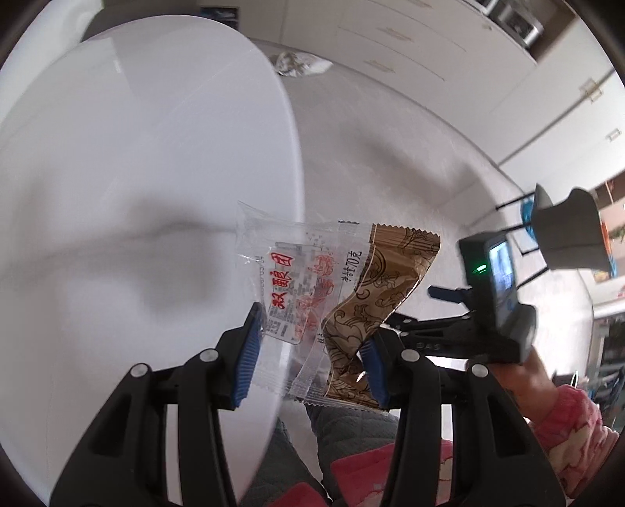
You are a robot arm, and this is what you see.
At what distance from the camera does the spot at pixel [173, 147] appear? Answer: About 20.2 centimeters from the camera.
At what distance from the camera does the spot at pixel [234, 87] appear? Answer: About 23.5 centimeters from the camera.
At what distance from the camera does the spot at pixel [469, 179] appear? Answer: About 126.7 centimeters from the camera.
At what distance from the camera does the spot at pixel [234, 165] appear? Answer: About 20.9 centimeters from the camera.
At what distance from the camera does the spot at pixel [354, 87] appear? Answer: About 126.3 centimeters from the camera.
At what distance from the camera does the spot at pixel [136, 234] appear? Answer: About 17.7 centimeters from the camera.
